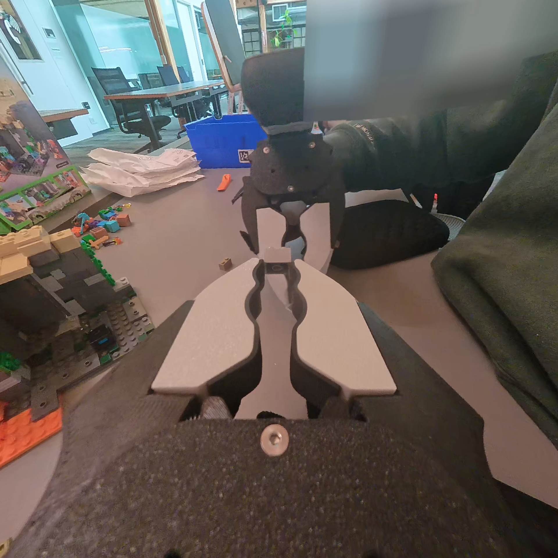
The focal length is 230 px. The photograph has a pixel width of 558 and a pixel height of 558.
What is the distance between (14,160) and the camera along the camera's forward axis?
398mm

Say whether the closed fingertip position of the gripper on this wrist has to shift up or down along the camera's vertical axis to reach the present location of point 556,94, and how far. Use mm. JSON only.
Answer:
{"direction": "up", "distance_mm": 146}

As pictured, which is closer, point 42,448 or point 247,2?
point 42,448

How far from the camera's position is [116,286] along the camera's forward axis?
0.860 feet

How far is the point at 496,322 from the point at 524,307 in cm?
2.8

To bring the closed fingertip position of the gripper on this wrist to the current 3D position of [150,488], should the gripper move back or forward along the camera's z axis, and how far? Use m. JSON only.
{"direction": "back", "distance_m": 0.101}

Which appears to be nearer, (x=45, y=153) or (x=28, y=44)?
(x=45, y=153)

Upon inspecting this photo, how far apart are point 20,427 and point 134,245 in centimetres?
24.6

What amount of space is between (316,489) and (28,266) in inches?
9.66

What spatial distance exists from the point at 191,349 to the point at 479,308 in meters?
0.230

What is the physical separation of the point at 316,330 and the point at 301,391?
0.066ft

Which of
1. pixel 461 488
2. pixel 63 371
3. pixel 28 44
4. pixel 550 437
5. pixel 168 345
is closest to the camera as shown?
pixel 461 488

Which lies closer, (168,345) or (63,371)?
(168,345)

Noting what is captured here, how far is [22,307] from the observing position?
0.212m

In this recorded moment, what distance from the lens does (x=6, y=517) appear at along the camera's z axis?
0.138 m

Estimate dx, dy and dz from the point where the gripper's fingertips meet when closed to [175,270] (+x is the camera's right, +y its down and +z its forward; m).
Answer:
(-0.133, -0.002, 0.161)

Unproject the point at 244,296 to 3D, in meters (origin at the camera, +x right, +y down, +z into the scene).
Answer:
(-0.014, 0.007, 0.096)

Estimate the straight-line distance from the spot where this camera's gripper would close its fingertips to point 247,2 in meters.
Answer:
7.452

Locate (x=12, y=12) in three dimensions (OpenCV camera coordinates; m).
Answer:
(-3.925, -3.921, 3.443)

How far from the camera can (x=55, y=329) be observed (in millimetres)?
231

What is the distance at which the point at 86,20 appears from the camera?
4.023 metres

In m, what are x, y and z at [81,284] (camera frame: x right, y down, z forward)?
(-0.198, 0.005, 0.235)

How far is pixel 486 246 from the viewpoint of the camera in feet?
0.694

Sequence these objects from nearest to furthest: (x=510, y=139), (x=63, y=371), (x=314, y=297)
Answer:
(x=314, y=297), (x=63, y=371), (x=510, y=139)

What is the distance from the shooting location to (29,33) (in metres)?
3.632

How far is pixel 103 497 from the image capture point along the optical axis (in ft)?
0.135
